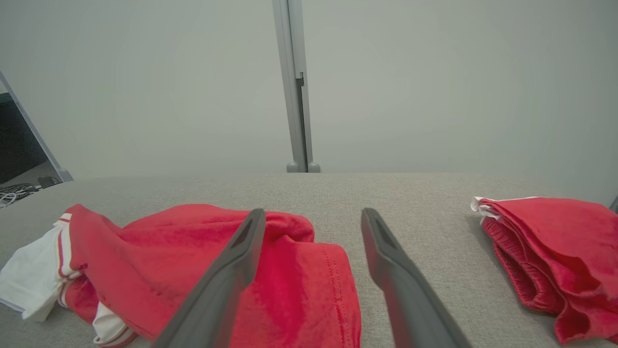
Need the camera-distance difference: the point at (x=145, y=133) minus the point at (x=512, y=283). 0.595 meters.
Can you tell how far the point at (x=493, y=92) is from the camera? 0.586 meters.
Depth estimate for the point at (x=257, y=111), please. 0.711 meters.
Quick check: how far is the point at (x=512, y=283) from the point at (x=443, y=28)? 0.577 meters.
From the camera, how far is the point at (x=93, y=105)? 0.774 meters.
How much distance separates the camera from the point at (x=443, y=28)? 0.533 meters.
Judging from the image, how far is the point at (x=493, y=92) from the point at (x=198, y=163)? 0.907 meters.
